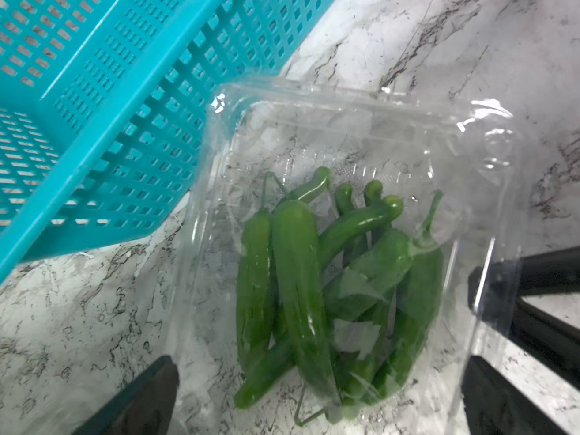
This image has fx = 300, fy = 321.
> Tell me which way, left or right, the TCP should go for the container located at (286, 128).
left
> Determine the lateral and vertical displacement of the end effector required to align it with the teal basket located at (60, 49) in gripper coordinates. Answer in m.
left: 0.233 metres, up: 0.082 metres
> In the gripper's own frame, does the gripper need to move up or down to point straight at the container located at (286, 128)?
up
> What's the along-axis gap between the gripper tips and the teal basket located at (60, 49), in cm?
24.3 centimetres
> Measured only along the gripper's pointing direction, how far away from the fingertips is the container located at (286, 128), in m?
0.141 metres
